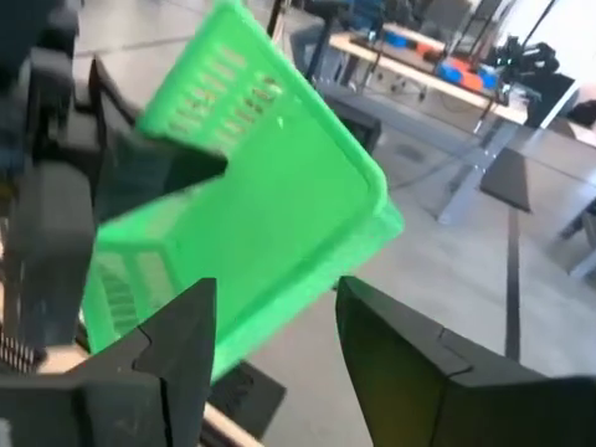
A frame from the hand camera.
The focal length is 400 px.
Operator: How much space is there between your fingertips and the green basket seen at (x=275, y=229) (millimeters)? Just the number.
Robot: 84
